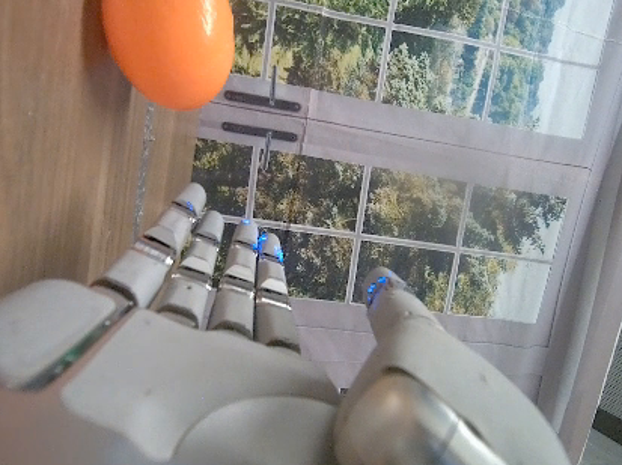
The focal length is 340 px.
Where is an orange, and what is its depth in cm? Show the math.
Position in the image: (166, 33)
Opposite edges: (107, 40), (234, 40)
Size in pixels = 234 - 107 = 127 px
Actual size ≈ 7.0 cm
Depth = focal length · actual size / size in pixels = 340 · 7.0 / 127 = 18.7 cm
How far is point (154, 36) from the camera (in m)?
0.179
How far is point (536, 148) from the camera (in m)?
0.633
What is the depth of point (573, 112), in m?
0.628
